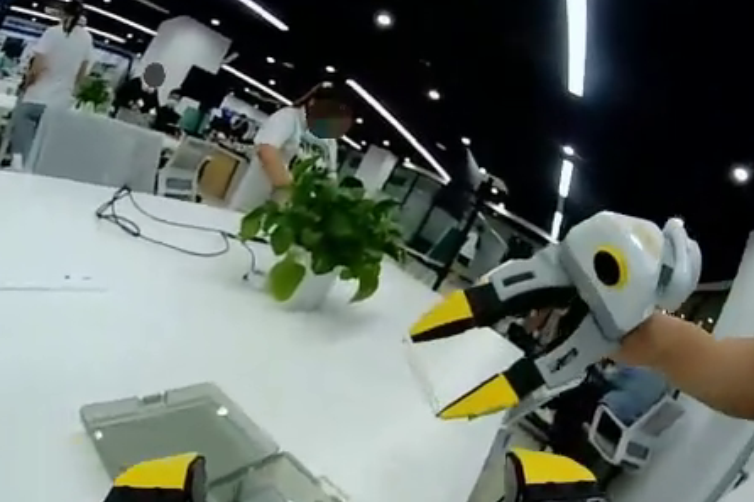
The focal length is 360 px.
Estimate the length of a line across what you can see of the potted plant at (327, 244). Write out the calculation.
Actual span ≈ 28.8 cm
Edges: (266, 202), (379, 280)
Span in the image = √((379 - 266)² + (280 - 202)²) = 137 px
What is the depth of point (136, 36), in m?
3.830
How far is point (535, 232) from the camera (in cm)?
515.1
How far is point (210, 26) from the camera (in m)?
3.867
